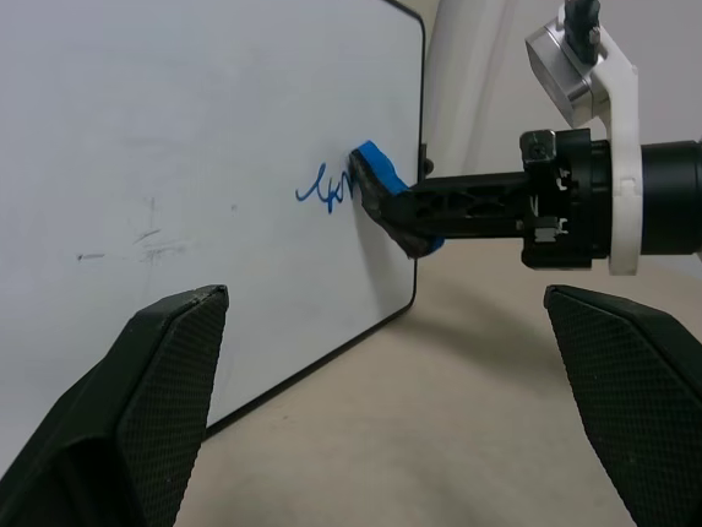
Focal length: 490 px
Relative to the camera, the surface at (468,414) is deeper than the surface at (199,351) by 6 in.
